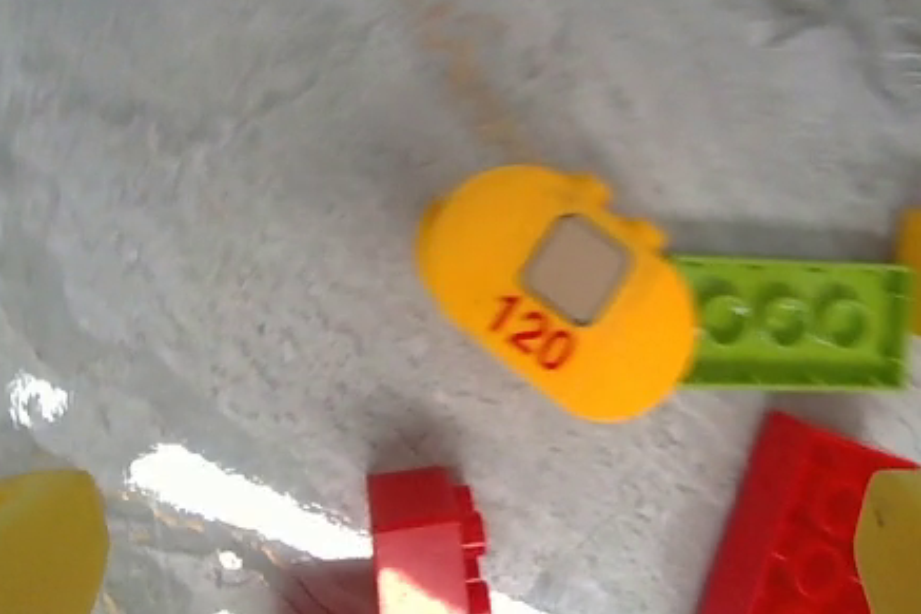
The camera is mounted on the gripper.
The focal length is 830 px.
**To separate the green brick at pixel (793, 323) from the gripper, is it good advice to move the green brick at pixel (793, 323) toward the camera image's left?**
No

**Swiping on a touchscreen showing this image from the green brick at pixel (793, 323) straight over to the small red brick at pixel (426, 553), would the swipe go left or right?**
Left

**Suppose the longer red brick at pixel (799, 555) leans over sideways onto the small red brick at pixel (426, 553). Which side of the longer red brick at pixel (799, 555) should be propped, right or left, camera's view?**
Left

